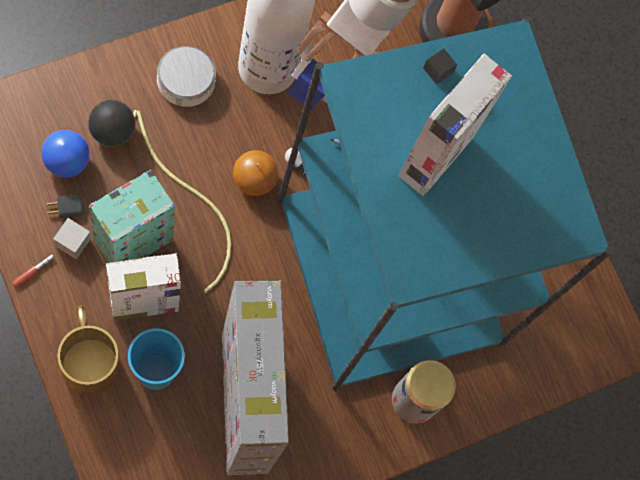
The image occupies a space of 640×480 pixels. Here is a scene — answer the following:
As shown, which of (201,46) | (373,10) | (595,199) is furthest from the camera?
(595,199)

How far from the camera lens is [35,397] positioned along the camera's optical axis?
2.52m

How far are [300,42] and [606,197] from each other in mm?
1096

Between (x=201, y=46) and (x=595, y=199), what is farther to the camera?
(x=595, y=199)

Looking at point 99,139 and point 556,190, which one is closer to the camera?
point 556,190

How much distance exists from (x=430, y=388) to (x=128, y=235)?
443mm

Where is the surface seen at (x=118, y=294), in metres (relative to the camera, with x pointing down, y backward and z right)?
(0.070, -1.763, -0.260)

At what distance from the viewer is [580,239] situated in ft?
4.92

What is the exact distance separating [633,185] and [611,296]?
0.85 meters

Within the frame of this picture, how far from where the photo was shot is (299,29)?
6.004ft

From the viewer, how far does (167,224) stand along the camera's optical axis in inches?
72.71

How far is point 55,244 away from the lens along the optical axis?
75.11 inches

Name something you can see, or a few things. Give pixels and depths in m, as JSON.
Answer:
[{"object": "box", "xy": [254, 378], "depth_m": 1.598}, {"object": "mug", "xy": [88, 358], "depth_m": 1.875}]

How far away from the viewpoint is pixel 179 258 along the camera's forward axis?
1.93 metres

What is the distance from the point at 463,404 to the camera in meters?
1.92

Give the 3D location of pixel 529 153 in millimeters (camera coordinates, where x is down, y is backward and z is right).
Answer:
(-96, -1521, 233)

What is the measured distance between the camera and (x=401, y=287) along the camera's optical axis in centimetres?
145.9

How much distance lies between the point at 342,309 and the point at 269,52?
14.65 inches
